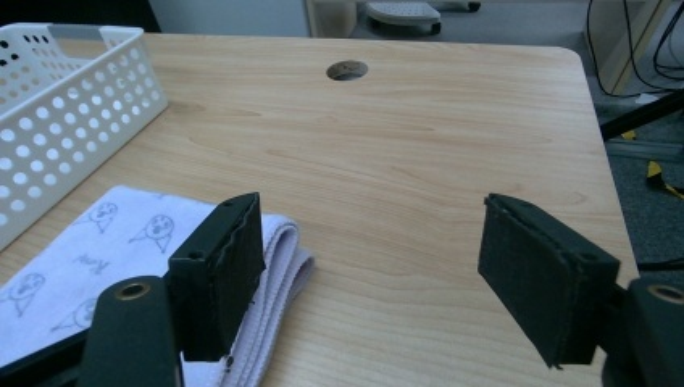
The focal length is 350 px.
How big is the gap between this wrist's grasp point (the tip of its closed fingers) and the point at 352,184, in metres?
0.17

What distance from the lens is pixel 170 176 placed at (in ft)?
1.02

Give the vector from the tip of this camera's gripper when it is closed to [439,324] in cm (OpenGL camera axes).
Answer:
(4.6, -6.8, -8.4)

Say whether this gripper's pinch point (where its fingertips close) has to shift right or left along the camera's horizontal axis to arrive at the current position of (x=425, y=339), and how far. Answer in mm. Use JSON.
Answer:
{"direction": "right", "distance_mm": 37}

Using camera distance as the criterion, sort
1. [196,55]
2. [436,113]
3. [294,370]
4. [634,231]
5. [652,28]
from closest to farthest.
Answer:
[294,370]
[436,113]
[196,55]
[634,231]
[652,28]

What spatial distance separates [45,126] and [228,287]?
302mm

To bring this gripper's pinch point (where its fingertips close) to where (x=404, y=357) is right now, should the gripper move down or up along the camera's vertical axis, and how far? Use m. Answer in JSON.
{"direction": "down", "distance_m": 0.081}

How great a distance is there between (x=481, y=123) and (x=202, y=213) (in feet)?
0.81

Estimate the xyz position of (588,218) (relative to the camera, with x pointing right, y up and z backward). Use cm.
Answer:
(16.6, -1.7, -23.5)

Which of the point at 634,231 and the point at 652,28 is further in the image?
the point at 652,28

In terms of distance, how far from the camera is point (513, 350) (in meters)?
0.18

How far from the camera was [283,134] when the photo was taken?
33.7cm

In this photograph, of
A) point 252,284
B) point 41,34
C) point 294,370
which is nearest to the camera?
point 252,284

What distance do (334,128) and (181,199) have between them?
15.5 centimetres

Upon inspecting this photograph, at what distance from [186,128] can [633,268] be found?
0.39 metres

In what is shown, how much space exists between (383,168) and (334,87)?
0.470 feet

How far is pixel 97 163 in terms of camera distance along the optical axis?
0.33 meters

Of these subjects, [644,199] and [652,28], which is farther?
[652,28]

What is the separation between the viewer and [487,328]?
0.19 metres

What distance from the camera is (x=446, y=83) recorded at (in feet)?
1.21

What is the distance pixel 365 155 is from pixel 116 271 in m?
0.20

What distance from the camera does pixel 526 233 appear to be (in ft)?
0.26

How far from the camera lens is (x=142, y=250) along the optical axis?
0.718ft

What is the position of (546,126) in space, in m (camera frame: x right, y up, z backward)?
(0.179, 0.058, -0.304)

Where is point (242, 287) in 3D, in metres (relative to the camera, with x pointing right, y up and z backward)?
(-0.024, -0.023, -0.084)

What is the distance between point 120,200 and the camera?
9.77 inches

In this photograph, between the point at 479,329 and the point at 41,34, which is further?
the point at 41,34
